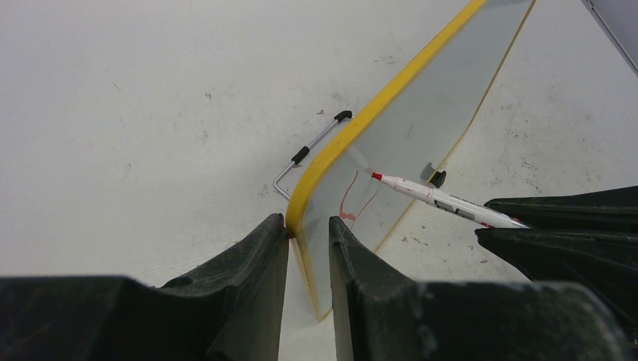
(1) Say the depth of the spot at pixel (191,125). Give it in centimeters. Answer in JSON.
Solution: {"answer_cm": 41.9}
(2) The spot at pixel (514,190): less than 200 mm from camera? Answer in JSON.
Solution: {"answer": false}
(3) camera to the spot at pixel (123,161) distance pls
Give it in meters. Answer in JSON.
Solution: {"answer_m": 0.387}
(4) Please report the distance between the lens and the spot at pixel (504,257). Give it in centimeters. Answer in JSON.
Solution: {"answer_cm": 18.4}
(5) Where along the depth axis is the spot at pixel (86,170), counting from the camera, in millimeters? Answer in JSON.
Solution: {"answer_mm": 375}
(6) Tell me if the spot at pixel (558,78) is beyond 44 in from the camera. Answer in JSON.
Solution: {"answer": false}
